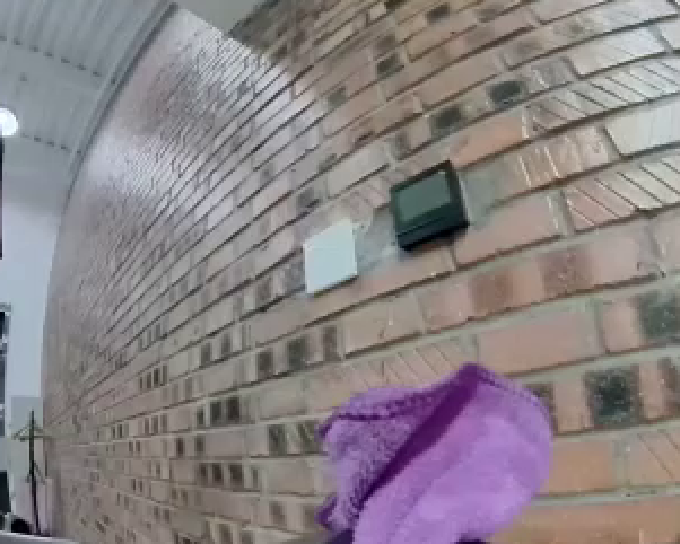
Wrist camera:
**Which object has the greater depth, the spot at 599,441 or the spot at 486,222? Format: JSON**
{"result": "spot at 486,222"}

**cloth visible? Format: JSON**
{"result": true}

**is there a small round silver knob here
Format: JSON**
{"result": false}

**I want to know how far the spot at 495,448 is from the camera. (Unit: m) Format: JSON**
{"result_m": 0.084}

